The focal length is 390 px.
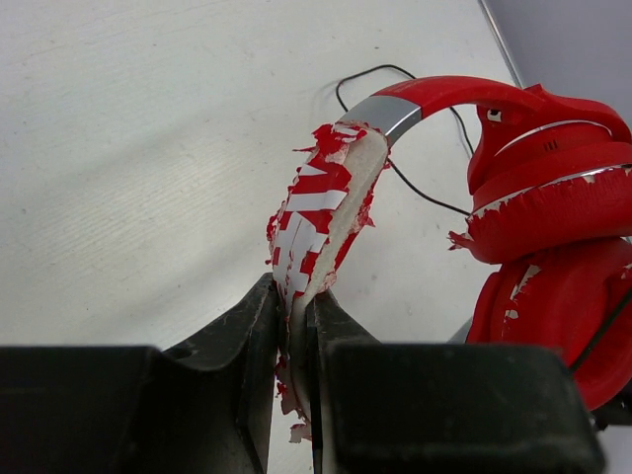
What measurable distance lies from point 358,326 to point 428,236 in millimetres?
329

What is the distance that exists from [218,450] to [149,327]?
23.7 centimetres

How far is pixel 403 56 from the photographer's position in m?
0.412

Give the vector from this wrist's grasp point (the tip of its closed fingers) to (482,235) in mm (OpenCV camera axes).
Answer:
(82, -19, 22)

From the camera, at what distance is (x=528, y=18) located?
0.509 meters

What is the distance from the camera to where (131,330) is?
271 mm

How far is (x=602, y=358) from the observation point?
0.188 m

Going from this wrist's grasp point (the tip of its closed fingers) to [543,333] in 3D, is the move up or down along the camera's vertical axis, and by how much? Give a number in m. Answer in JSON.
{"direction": "down", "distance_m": 0.024}

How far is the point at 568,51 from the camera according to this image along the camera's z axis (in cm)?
49.7

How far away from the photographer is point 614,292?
0.177 meters

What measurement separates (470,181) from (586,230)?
0.054 m

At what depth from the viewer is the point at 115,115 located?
0.278m

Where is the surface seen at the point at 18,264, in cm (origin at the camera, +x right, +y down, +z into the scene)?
(-18.5, 1.5, 24.5)

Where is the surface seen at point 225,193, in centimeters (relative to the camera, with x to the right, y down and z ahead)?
(-6.6, -3.8, 31.0)

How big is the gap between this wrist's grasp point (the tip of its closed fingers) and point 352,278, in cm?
21.3

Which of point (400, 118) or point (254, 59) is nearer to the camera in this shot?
point (400, 118)

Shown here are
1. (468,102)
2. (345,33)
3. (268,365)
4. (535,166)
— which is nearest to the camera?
(268,365)

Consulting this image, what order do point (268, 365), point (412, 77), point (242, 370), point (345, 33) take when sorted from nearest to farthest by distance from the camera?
point (242, 370), point (268, 365), point (345, 33), point (412, 77)

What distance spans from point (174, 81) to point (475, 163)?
0.770 feet

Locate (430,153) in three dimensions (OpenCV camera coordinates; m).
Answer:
(0.131, -0.094, 0.416)

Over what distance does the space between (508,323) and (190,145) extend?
9.79 inches

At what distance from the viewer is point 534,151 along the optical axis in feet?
0.523

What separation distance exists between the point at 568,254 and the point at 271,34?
29.6 cm

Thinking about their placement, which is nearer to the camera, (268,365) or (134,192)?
(268,365)

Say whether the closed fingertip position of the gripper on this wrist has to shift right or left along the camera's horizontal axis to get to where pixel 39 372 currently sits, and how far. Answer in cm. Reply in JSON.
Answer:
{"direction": "left", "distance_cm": 1.8}

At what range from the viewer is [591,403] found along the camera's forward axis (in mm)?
189

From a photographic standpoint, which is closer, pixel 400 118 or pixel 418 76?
pixel 400 118
